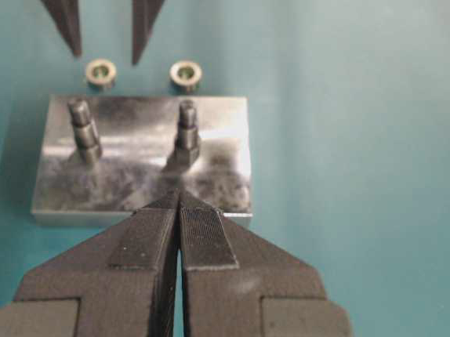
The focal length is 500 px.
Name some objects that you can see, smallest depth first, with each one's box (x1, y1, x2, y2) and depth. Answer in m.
silver metal block: [31, 96, 252, 226]; 0.343 m
metal ring nut: [170, 60, 202, 92]; 0.406 m
metal ring nut: [85, 59, 117, 90]; 0.407 m

